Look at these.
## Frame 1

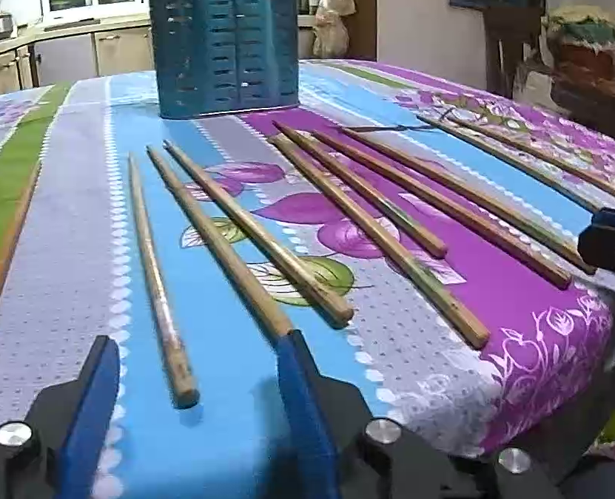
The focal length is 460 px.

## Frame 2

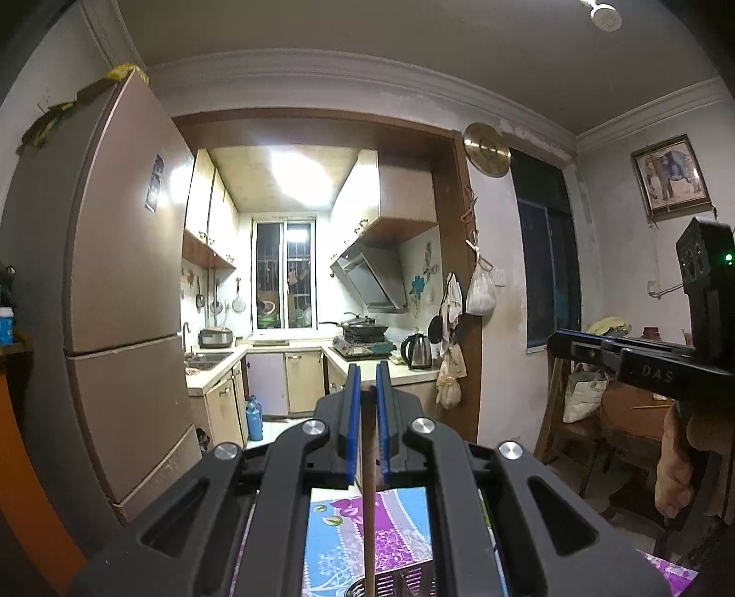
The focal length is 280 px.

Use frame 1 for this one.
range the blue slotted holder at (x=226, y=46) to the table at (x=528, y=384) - 376 millimetres
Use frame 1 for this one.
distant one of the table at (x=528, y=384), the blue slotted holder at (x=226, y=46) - the blue slotted holder
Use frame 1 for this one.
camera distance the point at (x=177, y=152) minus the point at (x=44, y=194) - 56 millimetres
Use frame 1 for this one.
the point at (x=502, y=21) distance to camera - 1681 millimetres
